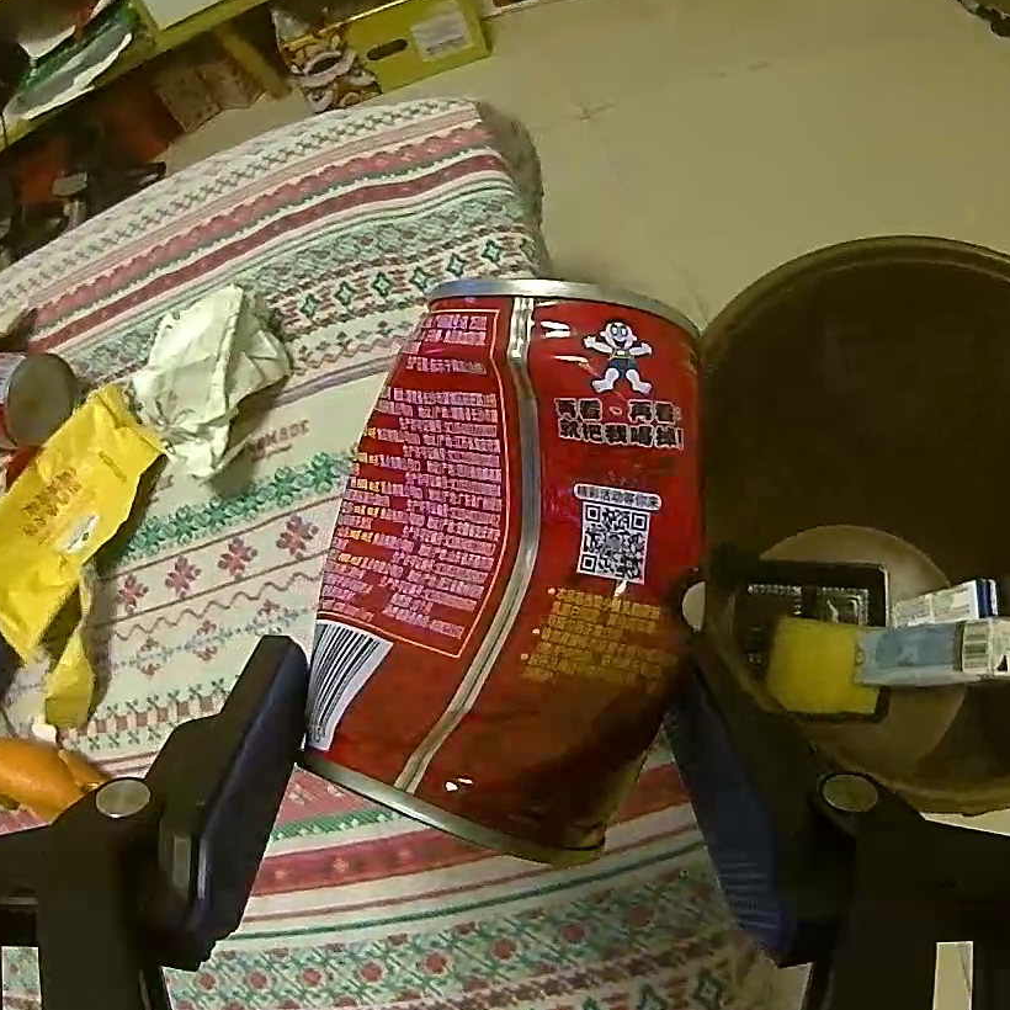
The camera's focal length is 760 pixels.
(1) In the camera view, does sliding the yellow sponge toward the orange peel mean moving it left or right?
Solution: left
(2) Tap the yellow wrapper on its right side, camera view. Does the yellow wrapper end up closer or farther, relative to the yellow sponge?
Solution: farther
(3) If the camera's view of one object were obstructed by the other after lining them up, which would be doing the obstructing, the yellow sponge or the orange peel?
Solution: the orange peel
